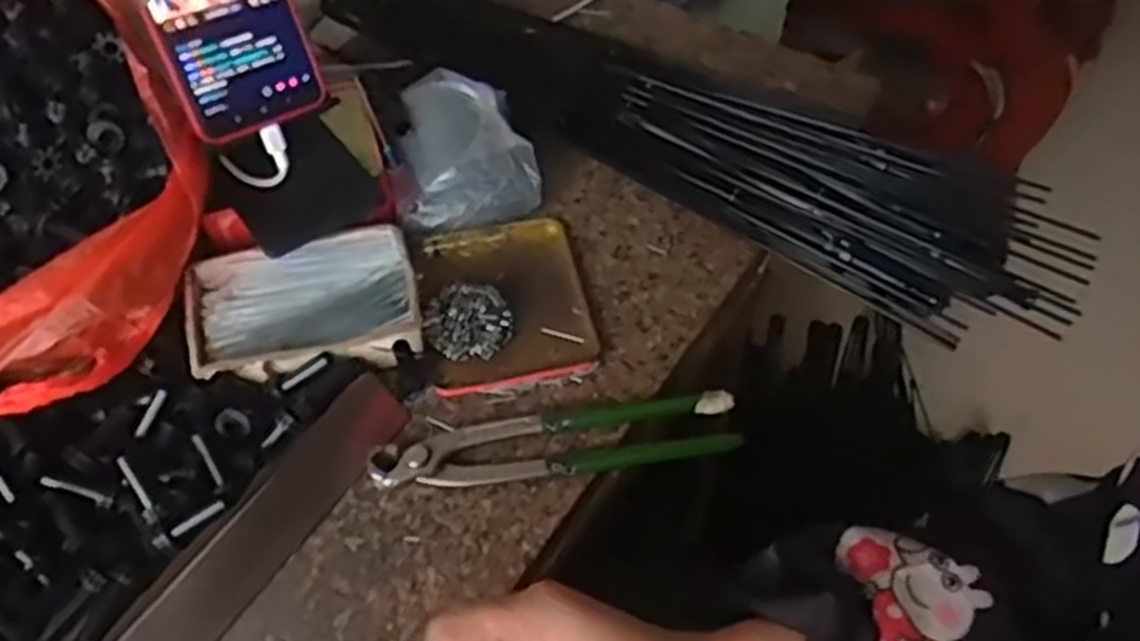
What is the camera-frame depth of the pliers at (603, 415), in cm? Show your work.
Edges: (371, 480), (740, 436)
Real span across the line of sight ≈ 20.4 cm
Span in pixels = √((740 − 371)² + (480 − 436)²) = 372 px
Focal length ≈ 900 px
Depth = focal length × real span ÷ span in pixels = 900 × 20.4 ÷ 372 = 49.4 cm
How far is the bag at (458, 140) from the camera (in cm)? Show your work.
Edges: (442, 68), (442, 231)
Real span across the line of sight ≈ 11.0 cm
Span in pixels = 231 − 68 = 163 px
Depth = focal length × real span ÷ span in pixels = 900 × 11.0 ÷ 163 = 60.7 cm
